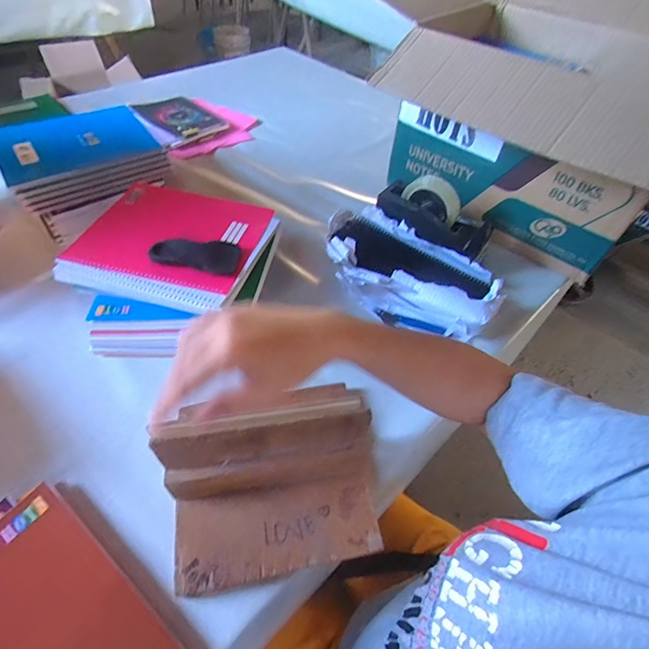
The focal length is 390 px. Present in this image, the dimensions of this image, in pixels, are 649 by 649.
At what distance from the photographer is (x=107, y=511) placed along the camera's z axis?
16.66 inches

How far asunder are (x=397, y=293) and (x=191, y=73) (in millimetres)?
1018

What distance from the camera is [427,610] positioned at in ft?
0.940

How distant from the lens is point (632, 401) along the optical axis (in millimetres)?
1553

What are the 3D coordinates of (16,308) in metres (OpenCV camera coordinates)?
(-0.463, -0.023, 0.587)

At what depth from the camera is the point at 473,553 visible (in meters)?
0.286

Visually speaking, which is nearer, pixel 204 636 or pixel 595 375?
pixel 204 636

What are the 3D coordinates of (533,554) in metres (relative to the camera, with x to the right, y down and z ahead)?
(0.134, 0.148, 0.251)

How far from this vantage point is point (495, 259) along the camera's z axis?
758 millimetres

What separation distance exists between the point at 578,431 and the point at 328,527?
260 millimetres

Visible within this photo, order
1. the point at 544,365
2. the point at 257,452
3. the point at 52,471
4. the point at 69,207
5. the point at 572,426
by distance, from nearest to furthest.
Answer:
the point at 572,426 → the point at 257,452 → the point at 52,471 → the point at 69,207 → the point at 544,365

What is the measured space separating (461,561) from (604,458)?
4.88 inches

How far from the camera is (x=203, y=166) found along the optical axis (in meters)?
0.846

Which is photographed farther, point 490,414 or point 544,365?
point 544,365

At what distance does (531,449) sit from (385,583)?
32.6 centimetres

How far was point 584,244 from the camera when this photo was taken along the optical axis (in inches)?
24.87

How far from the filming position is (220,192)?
787 millimetres

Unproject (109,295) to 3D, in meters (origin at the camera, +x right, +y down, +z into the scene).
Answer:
(-0.295, -0.040, 0.535)

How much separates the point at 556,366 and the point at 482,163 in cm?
119.3

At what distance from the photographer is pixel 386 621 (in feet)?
1.361

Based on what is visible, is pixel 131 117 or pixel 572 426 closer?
pixel 572 426

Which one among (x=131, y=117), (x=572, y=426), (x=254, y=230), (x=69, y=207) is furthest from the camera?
(x=131, y=117)

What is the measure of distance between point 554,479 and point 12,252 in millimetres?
817
